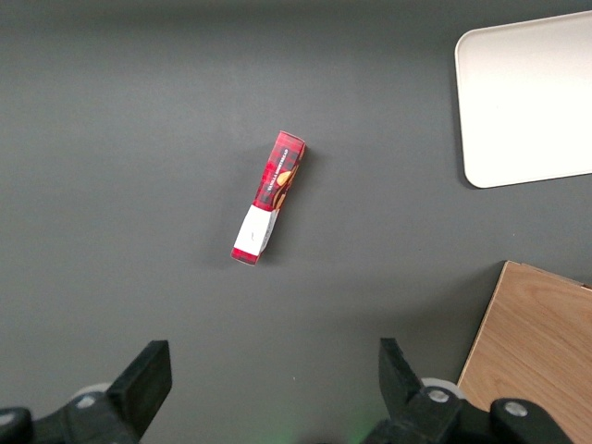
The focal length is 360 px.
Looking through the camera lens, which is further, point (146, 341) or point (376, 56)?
point (146, 341)

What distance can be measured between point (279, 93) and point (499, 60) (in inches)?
14.91

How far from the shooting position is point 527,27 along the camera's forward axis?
597 millimetres

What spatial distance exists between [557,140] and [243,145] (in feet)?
1.80

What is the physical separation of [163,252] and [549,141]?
719mm

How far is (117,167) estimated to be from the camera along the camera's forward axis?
64.9 centimetres

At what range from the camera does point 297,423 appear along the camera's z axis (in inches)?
27.81

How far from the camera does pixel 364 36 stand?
0.61 meters

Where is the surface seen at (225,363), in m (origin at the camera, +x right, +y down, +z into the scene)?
(-0.142, 0.264, 0.694)

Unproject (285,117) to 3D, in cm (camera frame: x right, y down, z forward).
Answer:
(-2.3, -19.3, 62.9)

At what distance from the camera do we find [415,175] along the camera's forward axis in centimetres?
63.6

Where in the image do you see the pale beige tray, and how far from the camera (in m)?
[527, 101], 0.613 m

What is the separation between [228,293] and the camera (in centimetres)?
67.5

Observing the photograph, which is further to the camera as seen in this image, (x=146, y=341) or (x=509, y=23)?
(x=146, y=341)

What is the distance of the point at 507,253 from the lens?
65.0 centimetres

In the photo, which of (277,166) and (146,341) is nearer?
(277,166)

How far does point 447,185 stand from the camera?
637 millimetres

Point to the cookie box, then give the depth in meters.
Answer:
[269,196], 0.547 meters

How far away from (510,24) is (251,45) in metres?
0.44
